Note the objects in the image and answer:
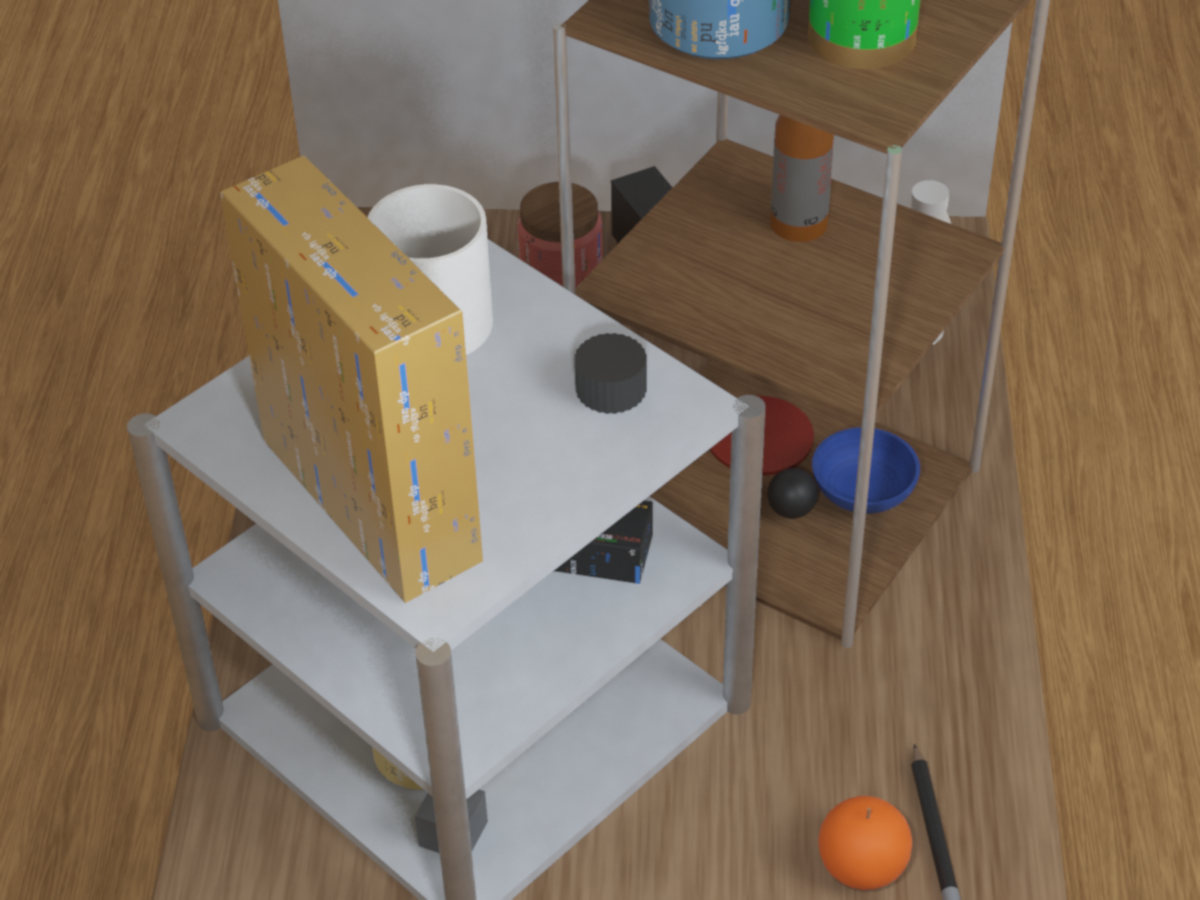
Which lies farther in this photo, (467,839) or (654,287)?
(654,287)

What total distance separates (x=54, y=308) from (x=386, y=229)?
1.74 m

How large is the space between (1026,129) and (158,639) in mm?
1456

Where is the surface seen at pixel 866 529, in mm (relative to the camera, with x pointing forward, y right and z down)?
(1772, 210, 63)

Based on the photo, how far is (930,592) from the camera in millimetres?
1733

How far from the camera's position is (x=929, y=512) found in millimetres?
1783

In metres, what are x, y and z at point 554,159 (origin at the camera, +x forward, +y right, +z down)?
(2.115, -0.043, -0.273)

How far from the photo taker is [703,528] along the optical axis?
69.91 inches

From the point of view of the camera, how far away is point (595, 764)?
5.290 ft

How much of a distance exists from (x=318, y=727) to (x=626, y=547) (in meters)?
0.29

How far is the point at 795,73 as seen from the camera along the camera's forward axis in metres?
1.42

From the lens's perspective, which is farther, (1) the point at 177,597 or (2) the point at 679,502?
(2) the point at 679,502

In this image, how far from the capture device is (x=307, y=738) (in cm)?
163.3

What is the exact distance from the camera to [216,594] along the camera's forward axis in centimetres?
153.4

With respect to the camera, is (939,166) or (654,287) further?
(939,166)

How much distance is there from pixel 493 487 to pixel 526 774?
298 mm

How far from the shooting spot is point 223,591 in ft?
5.04
